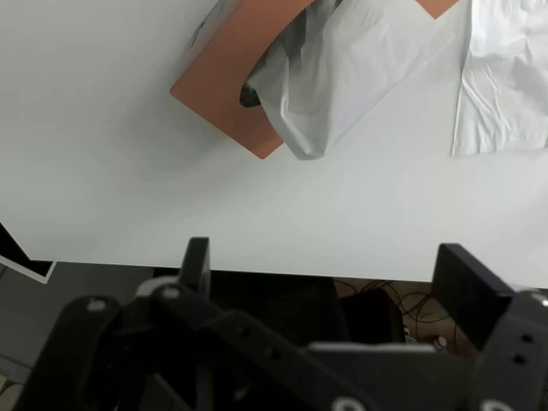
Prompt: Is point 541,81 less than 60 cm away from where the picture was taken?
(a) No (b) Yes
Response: b

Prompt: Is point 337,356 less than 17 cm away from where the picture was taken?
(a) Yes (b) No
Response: a

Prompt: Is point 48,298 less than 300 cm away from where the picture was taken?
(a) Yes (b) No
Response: a

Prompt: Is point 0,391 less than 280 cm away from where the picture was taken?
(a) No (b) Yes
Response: b

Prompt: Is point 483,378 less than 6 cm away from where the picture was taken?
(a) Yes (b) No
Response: b

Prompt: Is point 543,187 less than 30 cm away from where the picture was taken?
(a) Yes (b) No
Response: b

